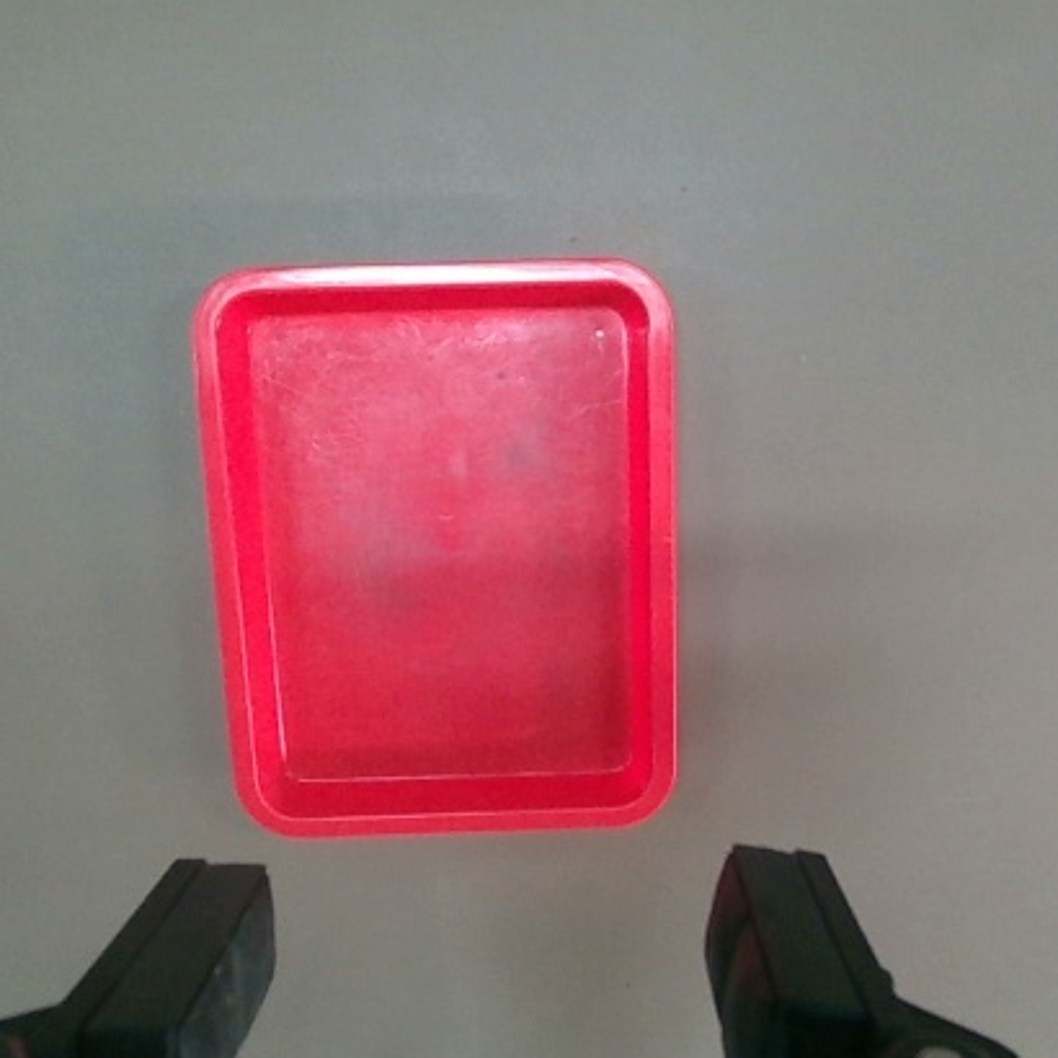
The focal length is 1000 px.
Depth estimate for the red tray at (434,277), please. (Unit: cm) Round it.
55
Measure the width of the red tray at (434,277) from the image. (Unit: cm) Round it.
26
